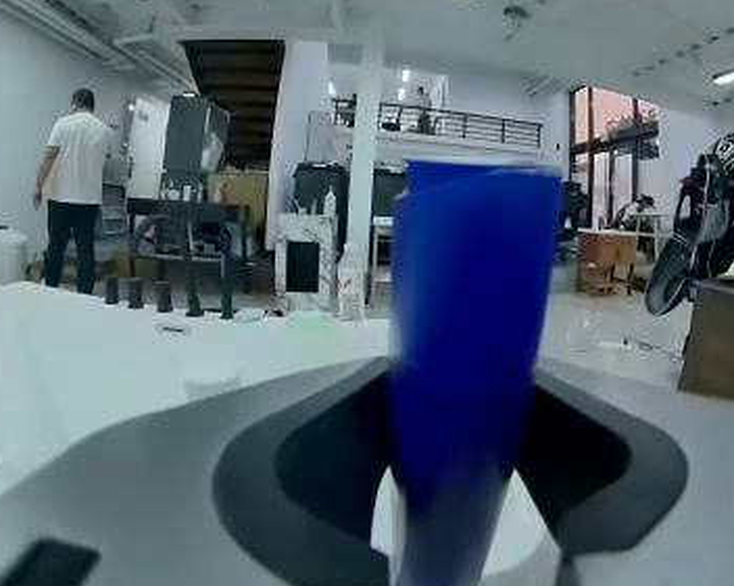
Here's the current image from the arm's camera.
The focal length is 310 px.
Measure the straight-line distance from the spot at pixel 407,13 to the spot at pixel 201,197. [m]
2.7

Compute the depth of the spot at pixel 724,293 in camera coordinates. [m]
0.5

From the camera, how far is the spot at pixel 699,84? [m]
2.0

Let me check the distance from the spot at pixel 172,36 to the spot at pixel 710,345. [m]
4.7

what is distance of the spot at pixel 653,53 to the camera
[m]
1.8

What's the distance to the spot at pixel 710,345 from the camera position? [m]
0.5

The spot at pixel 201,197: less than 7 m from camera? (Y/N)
Y.

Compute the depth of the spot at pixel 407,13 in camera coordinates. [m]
2.3

